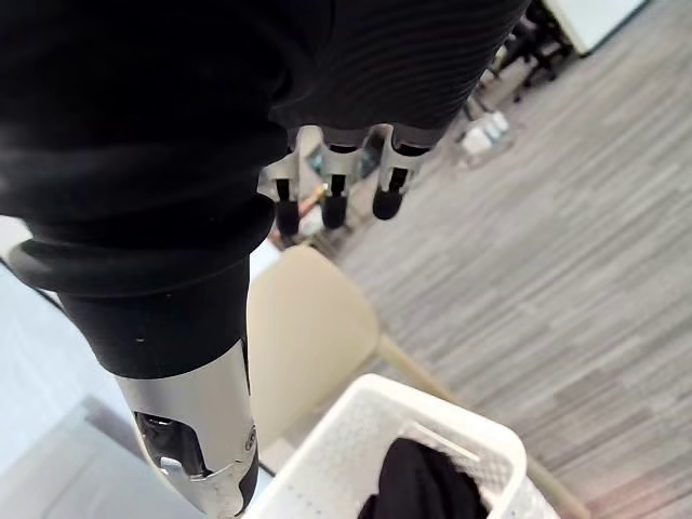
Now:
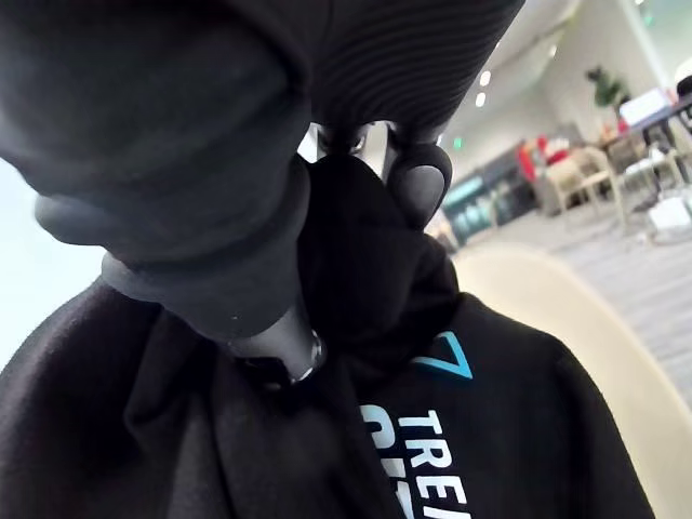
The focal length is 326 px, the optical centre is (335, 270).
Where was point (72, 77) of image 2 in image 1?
on the gripper
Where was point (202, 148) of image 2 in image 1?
on the gripper
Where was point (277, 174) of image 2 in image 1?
on the gripper
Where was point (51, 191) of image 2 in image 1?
on the gripper
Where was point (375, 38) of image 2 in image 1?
on the gripper
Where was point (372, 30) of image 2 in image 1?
on the gripper
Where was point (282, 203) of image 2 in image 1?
on the gripper
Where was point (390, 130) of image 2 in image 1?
on the gripper
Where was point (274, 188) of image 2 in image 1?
on the gripper
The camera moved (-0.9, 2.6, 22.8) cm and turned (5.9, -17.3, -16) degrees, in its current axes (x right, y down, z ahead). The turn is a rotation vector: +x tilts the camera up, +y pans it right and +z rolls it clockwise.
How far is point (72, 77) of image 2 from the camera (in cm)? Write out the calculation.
In image 1: it moves with the camera, so can't triangulate
Depth by eye: about 3.8 cm
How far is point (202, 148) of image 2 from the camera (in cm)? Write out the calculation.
In image 1: it moves with the camera, so can't triangulate
Depth by eye: about 4.9 cm
